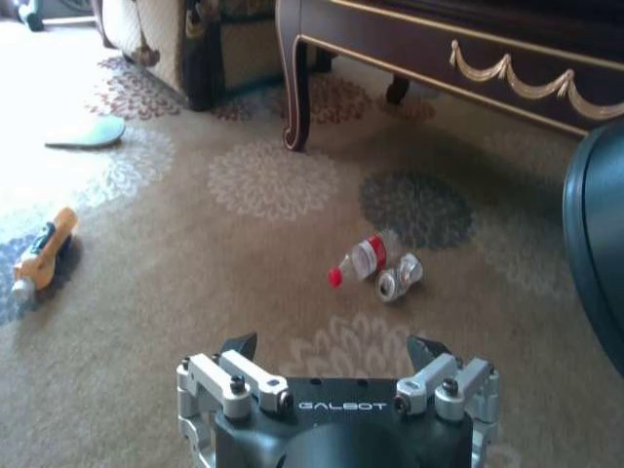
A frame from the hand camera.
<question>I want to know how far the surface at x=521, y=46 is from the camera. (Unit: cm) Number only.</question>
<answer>62.0</answer>
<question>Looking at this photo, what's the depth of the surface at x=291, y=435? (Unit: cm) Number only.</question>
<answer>10.7</answer>
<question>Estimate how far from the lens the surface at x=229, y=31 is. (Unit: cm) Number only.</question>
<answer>135.4</answer>
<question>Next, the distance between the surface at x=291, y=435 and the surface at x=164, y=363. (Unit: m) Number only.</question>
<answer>0.590</answer>
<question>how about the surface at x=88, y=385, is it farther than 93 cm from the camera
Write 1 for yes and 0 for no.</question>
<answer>0</answer>
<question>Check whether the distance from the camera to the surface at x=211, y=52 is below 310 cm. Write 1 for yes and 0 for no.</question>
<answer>1</answer>
